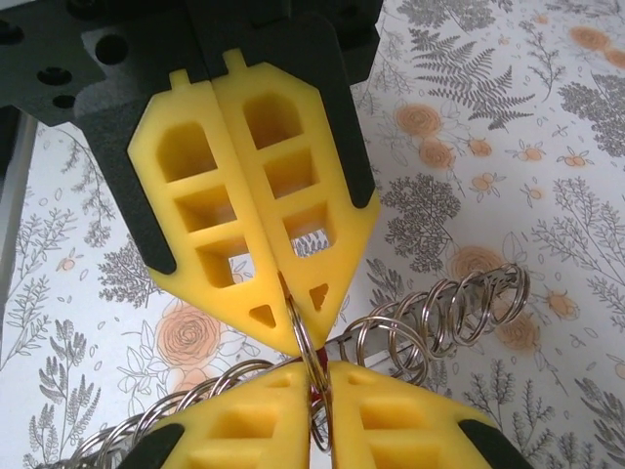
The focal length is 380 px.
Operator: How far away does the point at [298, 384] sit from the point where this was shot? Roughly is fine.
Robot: Around 77 mm.
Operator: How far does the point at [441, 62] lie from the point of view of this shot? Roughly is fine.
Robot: Depth: 376 mm.
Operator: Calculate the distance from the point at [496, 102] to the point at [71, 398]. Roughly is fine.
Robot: Straight line: 396 mm.
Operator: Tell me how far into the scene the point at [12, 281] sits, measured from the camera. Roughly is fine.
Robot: The camera is 249 mm from the point at [12, 281].
